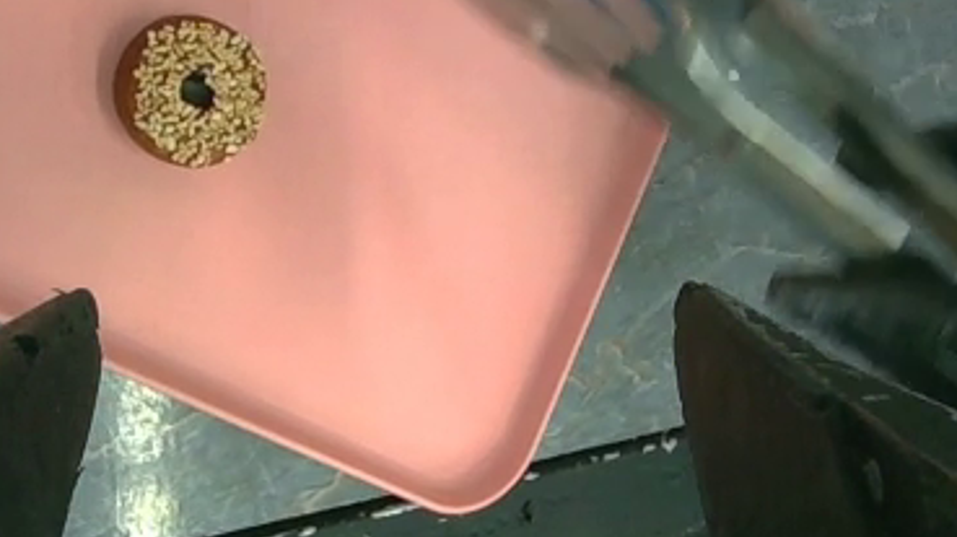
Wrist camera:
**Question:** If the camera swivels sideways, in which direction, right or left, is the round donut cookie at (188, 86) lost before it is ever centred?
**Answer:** right

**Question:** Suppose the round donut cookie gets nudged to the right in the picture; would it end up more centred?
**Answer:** yes

